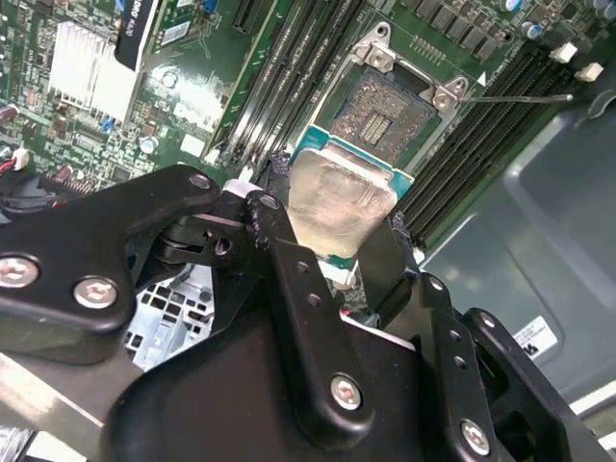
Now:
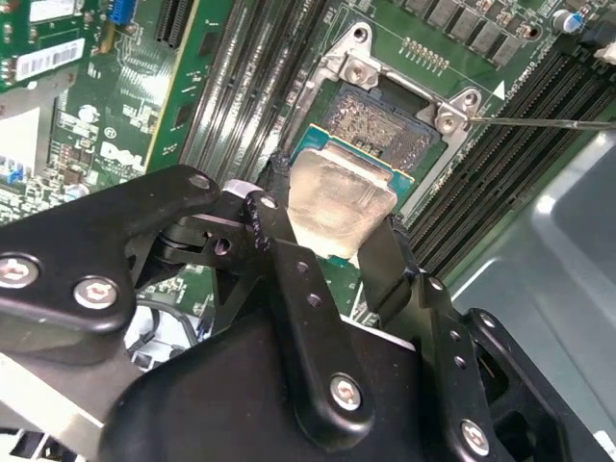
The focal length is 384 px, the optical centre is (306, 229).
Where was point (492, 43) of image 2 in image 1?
[477, 43]
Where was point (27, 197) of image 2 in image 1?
[107, 146]
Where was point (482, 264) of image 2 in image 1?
[465, 218]
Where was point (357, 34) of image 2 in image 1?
[380, 30]
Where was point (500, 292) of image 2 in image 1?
[478, 237]
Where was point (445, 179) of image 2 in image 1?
[438, 147]
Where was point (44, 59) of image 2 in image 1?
[173, 33]
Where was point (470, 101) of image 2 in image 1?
[460, 86]
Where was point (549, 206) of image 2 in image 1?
[517, 172]
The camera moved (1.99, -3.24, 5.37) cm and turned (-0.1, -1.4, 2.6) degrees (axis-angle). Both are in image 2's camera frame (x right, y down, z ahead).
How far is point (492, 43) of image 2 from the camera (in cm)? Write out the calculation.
Same point in image 1: (477, 43)
Lens distortion: small
Corrected for the turn = (477, 43) rotated by (0.1, 1.4, -2.6) degrees = (480, 32)
Shift in x = 480 − 492 = -12 px
Pixels from centre = 480 − 306 = 174 px
Depth = (focal length × move right − pixels from centre × move ahead) / shift = (384 × 1.99 − 174 × 5.37) / (-12) = (764.16 − 934.38) / (-12) = -170.22 / (-12) = 14.2 cm
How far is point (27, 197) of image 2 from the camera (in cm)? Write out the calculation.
Same point in image 1: (107, 146)
Lens distortion: small
Corrected for the turn = (107, 146) rotated by (0.1, 1.4, -2.6) degrees = (115, 155)
Shift in x = 115 − 27 = 88 px
Pixels from centre = 115 − 306 = -191 px
Depth = (focal length × move right − pixels from centre × move ahead) / shift = (384 × 1.99 − (-191) × 5.37) / 88 = (764.16 − (-1025.67)) / 88 = 1789.83 / 88 = 20.3 cm
